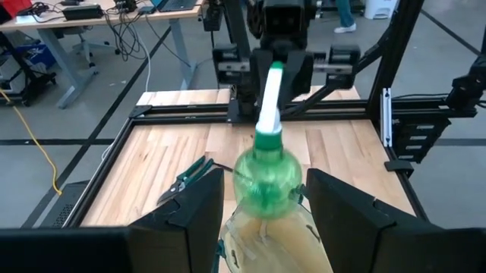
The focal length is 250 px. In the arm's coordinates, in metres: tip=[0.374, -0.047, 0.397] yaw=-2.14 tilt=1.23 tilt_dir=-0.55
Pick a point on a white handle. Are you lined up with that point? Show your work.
White handle: pixel (271, 80)
Spot straight below the gripper: below the image
Offset right in the image ~ 0.016 m
Offset up in the image ~ 0.167 m
Image right, in the arm's axes = (cos(yaw), sin(yaw)) = (cos(-2.14), sin(-2.14)) = (-0.539, -0.842)
Image up, in the arm's axes = (-sin(yaw), cos(yaw)) = (0.842, -0.539)
Move = offset right * image right + offset up * image up = 0.016 * (-0.539, -0.842) + 0.167 * (0.842, -0.539) = (0.132, -0.103) m
New position = tip + move = (0.374, -0.047) + (0.132, -0.103) = (0.506, -0.150) m
Distance to move = sqrt(0.132**2 + (-0.103)**2) = 0.167 m
Lined up (within 0.02 m)? 0.167 >= 0.02, so no
